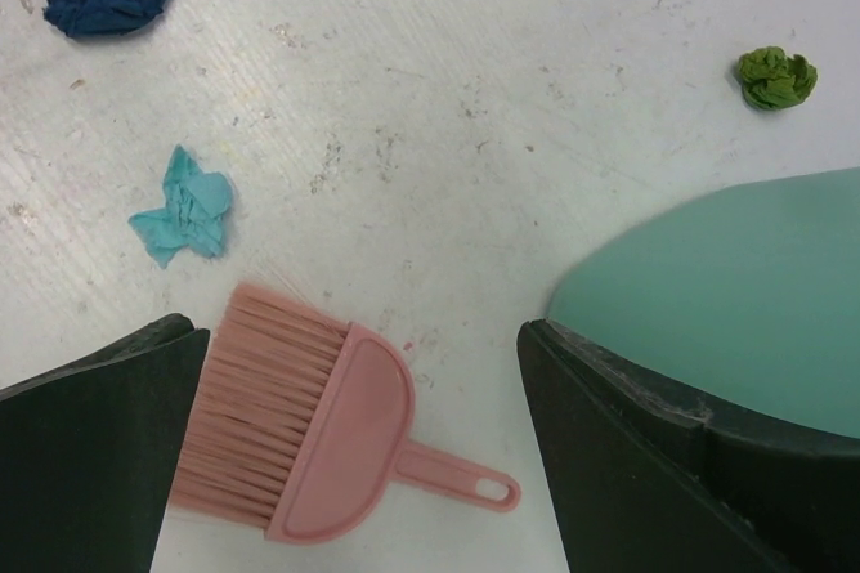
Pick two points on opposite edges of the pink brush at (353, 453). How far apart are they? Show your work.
Real size: about 11.1 cm
Edges: (323, 541), (391, 346)
Size in the image = sqrt((391 - 323)^2 + (541 - 346)^2) = 207 px
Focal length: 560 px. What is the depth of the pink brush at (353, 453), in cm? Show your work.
Depth = focal length * real size / size in the image = 560 * 11.1 / 207 = 30.0 cm
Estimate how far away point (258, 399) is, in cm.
28.8
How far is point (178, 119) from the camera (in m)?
0.275
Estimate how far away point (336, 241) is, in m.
0.296
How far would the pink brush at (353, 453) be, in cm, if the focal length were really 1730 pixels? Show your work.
Depth = focal length * real size / size in the image = 1730 * 11.1 / 207 = 92.8 cm
